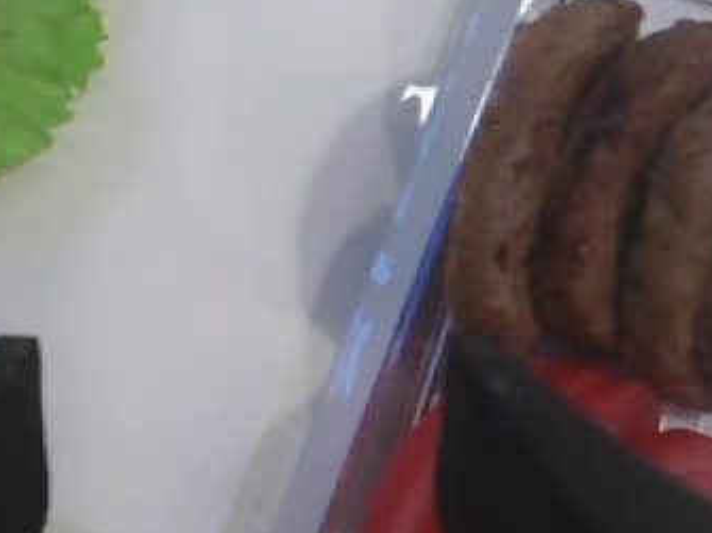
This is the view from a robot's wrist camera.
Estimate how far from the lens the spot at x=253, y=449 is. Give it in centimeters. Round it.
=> Looks like 29 cm.
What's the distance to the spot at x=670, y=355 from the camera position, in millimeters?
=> It's roughly 256 mm from the lens.
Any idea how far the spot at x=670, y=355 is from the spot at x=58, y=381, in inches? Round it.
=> About 6 in, straight-line.
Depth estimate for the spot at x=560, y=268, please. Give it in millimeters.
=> Estimated at 244 mm.
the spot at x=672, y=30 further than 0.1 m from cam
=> yes
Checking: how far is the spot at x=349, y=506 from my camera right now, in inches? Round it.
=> Looks like 11 in.
